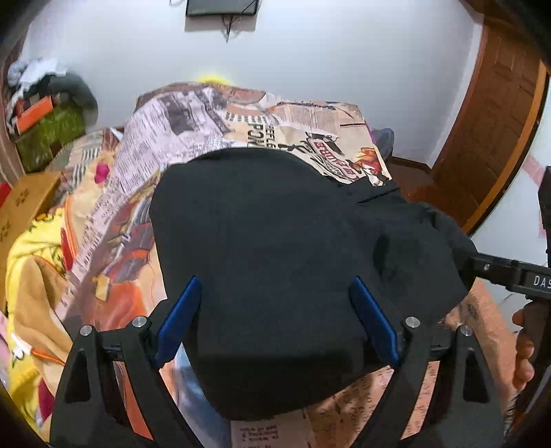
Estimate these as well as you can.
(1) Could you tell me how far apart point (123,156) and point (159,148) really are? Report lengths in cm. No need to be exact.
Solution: 9 cm
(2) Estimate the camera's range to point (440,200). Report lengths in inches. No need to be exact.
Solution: 59 in
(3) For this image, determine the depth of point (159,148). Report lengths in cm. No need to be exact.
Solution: 37 cm
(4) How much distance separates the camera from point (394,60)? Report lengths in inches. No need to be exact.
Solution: 39 in
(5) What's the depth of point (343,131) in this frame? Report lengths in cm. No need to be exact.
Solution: 60 cm
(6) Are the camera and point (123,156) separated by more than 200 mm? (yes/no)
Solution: yes
